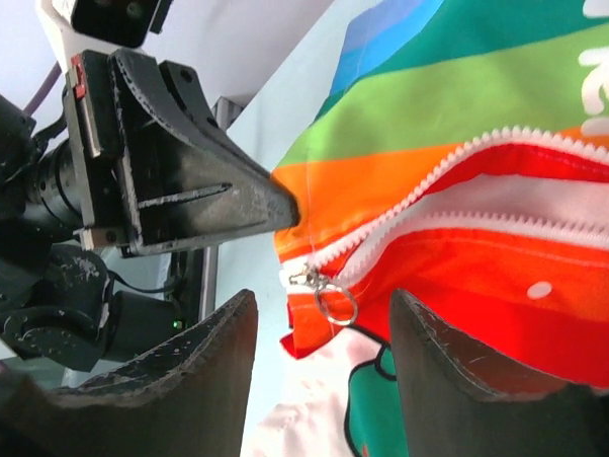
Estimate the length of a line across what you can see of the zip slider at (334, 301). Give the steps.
True size ≈ 3.4 cm
Edge pixels: (301, 270), (354, 320)
Size in pixels = √((354 − 301)² + (320 − 270)²) = 73 px
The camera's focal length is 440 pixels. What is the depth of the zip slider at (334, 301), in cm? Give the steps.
Depth = focal length × true size ÷ size in pixels = 440 × 3.4 ÷ 73 = 20.5 cm
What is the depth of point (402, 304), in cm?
12.3
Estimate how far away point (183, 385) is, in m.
0.073
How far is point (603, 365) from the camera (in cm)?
13.5
